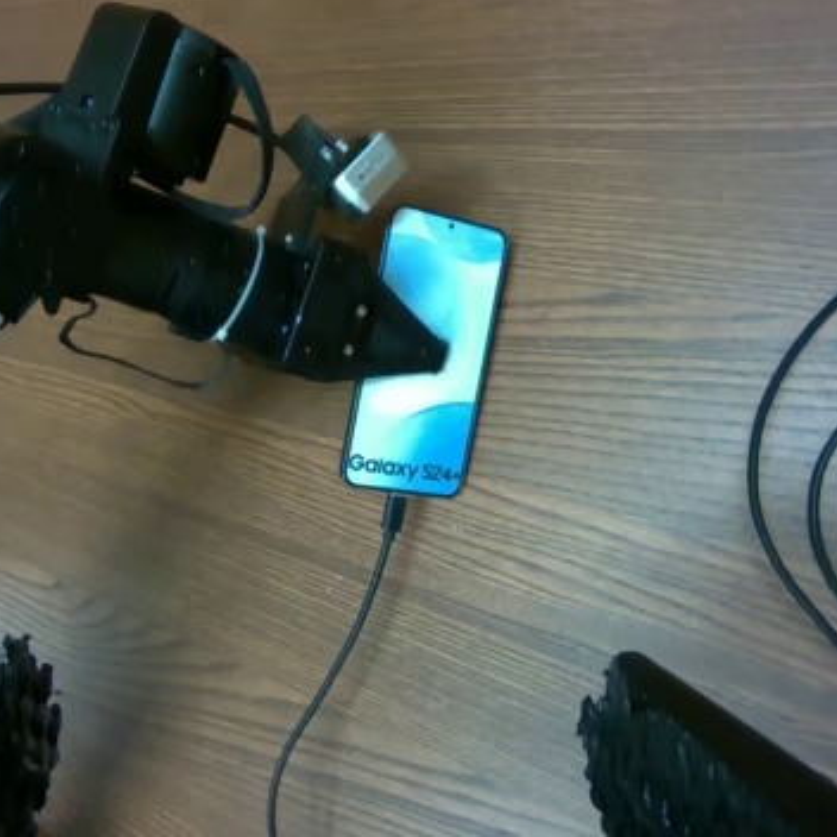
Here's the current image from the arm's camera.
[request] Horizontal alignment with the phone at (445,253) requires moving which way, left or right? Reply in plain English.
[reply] Right for the phone.
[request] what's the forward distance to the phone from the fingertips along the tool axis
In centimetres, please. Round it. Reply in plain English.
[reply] The phone: 38 centimetres.
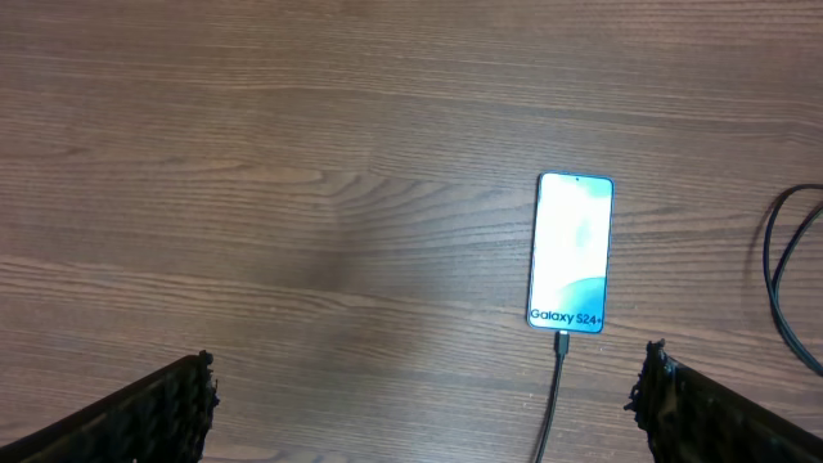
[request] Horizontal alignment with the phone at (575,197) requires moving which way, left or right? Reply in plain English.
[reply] Right for the phone.
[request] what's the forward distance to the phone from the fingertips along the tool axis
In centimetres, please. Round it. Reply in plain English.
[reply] The phone: 32 centimetres.
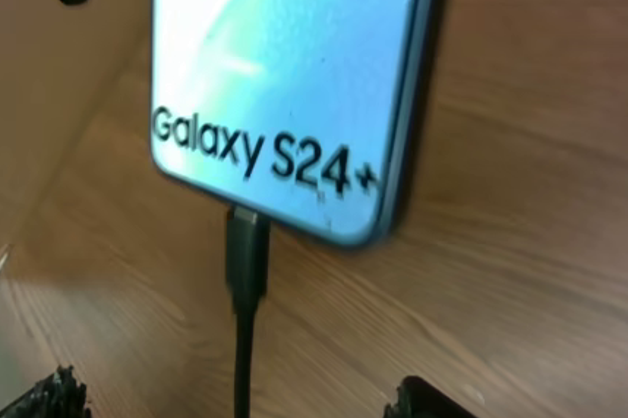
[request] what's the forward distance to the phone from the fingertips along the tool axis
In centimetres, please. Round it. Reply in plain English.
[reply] The phone: 2 centimetres.
